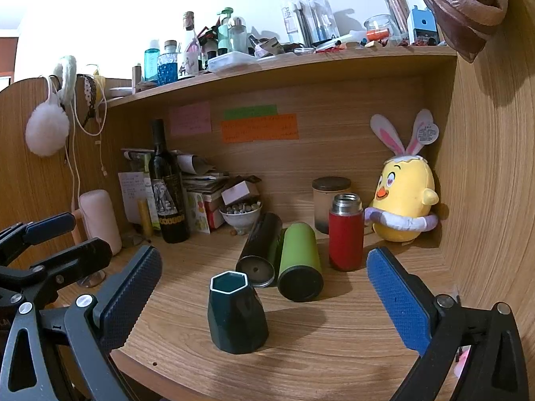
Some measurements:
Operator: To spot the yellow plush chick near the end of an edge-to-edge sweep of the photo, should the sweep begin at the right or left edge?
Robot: left
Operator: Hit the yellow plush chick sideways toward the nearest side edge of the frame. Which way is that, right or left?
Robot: right
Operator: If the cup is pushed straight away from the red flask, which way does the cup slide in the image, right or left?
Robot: left
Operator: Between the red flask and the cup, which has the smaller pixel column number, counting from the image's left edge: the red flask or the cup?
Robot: the cup
